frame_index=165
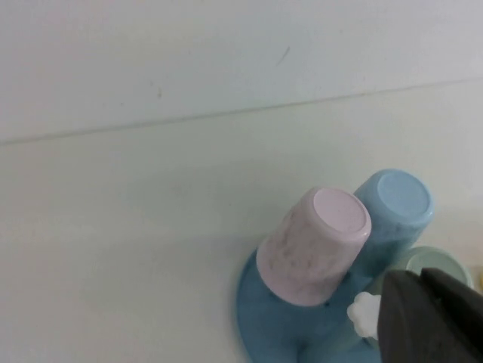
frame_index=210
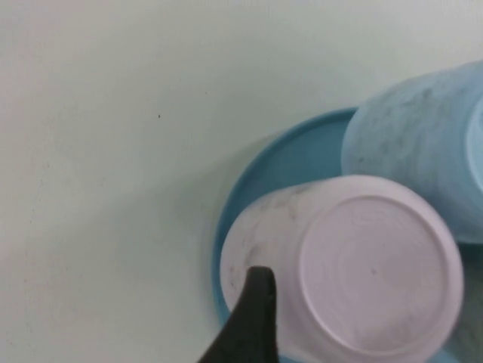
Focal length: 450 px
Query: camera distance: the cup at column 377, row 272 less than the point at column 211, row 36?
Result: Yes
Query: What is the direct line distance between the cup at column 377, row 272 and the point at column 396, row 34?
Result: 217 millimetres
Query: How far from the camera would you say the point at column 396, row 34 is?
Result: 300 millimetres
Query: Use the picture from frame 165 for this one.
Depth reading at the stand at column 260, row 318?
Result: 450 millimetres
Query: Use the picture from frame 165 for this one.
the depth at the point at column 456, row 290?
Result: 97 millimetres
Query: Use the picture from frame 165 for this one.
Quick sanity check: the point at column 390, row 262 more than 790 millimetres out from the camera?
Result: No
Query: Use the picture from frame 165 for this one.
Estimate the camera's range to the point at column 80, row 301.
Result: 434 millimetres
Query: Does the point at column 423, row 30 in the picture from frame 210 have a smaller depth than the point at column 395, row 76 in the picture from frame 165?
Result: Yes
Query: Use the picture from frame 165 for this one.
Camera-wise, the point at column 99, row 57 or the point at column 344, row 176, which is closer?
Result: The point at column 99, row 57
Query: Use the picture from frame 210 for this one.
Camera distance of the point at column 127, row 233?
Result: 289 millimetres
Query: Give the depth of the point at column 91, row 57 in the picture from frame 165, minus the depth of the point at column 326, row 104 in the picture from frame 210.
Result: 154 millimetres
